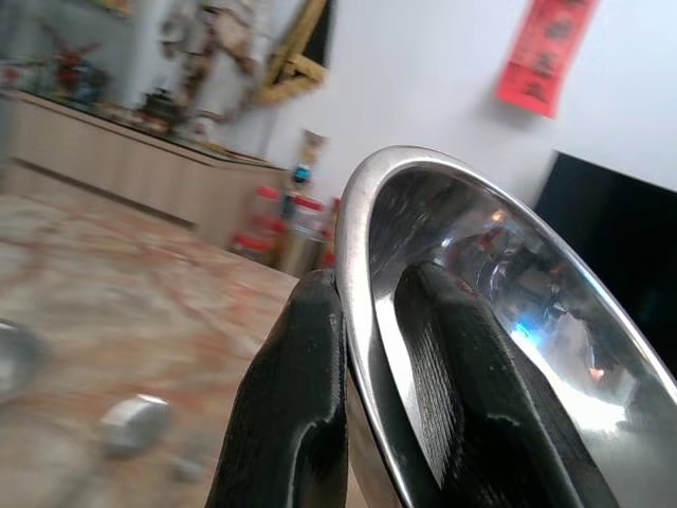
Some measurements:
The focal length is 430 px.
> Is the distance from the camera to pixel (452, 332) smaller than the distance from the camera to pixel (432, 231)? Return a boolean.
True
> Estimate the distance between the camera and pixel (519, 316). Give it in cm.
19.4
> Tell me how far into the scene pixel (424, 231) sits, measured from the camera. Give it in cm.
16.5
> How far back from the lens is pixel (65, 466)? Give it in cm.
28.6
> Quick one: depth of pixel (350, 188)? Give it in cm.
11.1
